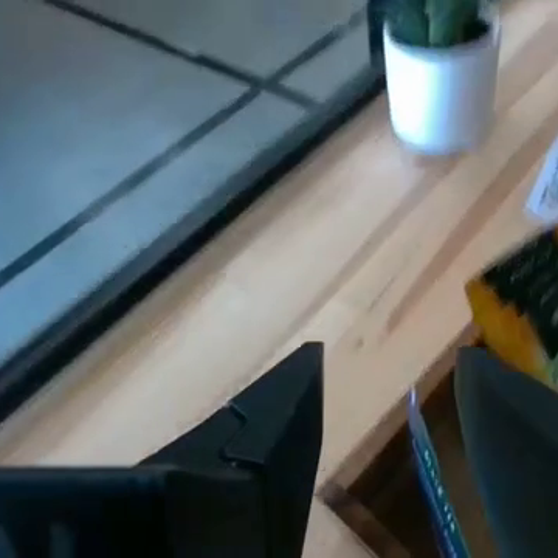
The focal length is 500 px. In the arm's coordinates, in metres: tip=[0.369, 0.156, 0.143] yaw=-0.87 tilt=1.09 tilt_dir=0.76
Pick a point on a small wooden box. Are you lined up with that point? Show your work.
Small wooden box: pixel (369, 481)
Spot straight below the gripper: (417, 545)
Gap right in the picture ≈ -0.017 m
Gap up in the picture ≈ 0.018 m
Picture right, in the arm's axes = (cos(yaw), sin(yaw)) = (cos(-0.87), sin(-0.87)) = (0.645, -0.764)
Picture up, in the arm's axes = (-sin(yaw), cos(yaw)) = (0.764, 0.645)
Move = gap right × picture right + gap up × picture up = -0.017 × (0.645, -0.764) + 0.018 × (0.764, 0.645) = (0.003, 0.025) m
Goal = tip + move = (0.369, 0.156) + (0.003, 0.025) = (0.372, 0.181) m
Length of the move = √(0.003² + 0.025²) = 0.025 m
Lined up (within 0.02 m)? 0.025 ≥ 0.02, so no
